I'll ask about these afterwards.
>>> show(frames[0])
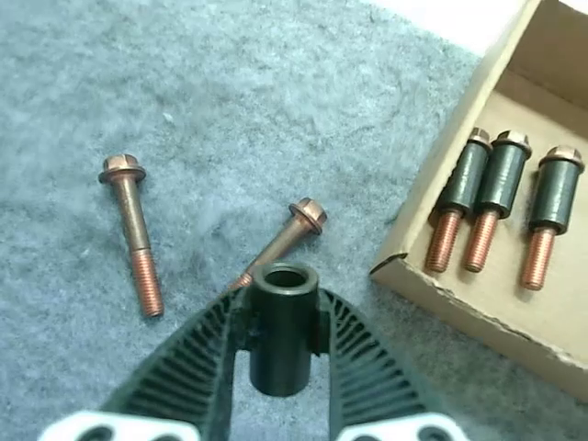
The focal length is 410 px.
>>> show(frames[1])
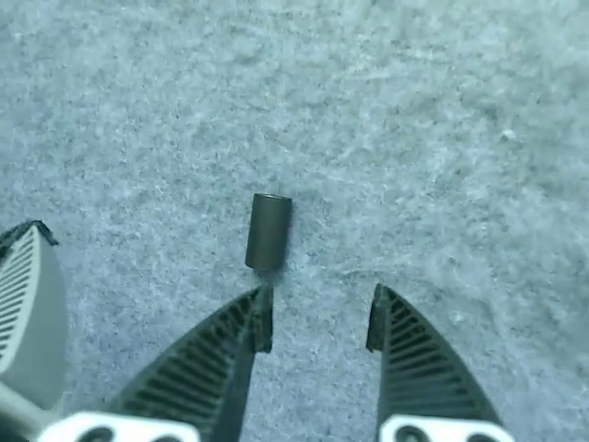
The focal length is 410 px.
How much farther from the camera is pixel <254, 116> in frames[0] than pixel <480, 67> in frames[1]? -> 4.9 cm
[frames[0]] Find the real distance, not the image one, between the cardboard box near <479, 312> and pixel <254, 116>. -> 14.3 cm
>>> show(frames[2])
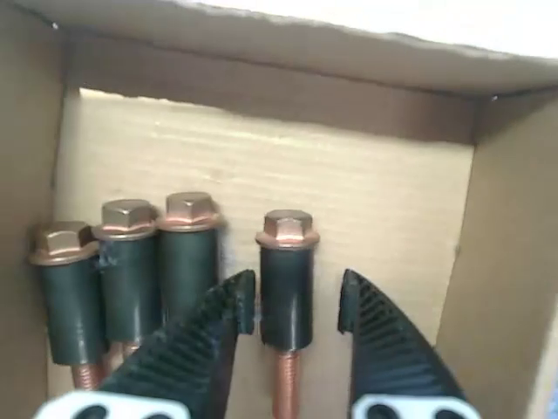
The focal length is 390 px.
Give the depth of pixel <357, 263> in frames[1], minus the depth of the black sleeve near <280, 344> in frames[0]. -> 7.3 cm
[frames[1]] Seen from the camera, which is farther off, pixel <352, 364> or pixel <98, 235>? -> pixel <98, 235>
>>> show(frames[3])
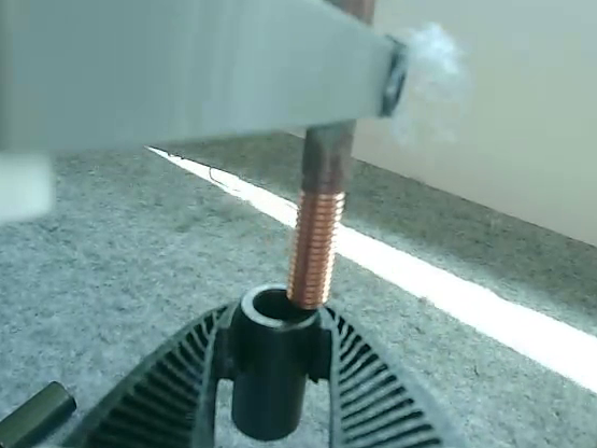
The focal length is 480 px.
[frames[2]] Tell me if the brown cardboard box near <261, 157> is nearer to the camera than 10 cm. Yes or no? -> no
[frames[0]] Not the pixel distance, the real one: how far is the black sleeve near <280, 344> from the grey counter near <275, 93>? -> 15.0 cm
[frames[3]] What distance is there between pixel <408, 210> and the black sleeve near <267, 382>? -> 35.4 cm
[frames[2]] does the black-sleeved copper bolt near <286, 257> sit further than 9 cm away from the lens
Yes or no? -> yes
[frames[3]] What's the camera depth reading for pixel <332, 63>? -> 7.1 cm
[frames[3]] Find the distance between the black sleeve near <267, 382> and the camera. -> 11.0 cm
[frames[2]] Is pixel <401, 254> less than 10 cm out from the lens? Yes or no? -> no
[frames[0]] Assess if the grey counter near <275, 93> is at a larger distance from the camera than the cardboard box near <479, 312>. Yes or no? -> yes
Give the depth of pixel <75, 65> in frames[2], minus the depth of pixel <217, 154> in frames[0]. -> -8.7 cm
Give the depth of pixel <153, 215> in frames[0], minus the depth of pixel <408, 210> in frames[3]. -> -24.5 cm
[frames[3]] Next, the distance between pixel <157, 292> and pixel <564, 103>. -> 35.3 cm
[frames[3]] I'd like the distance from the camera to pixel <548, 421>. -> 26.4 cm
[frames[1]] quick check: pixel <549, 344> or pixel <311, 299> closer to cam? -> pixel <549, 344>
